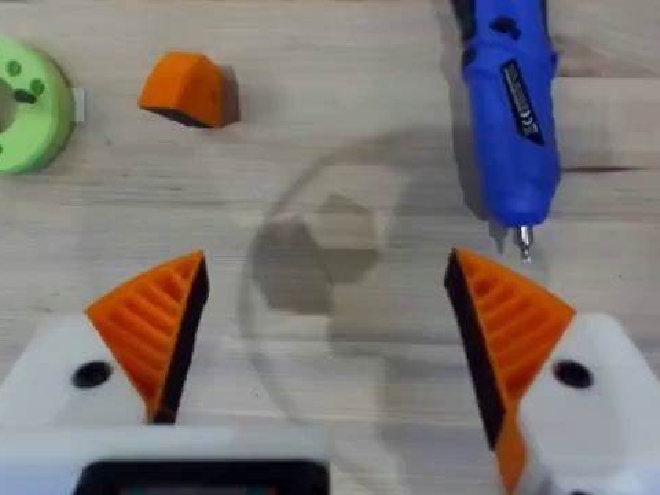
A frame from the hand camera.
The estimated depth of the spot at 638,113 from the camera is 0.33 m.
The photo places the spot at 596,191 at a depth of 0.33 m.
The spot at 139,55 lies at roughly 0.33 m from the camera.
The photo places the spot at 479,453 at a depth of 0.36 m.
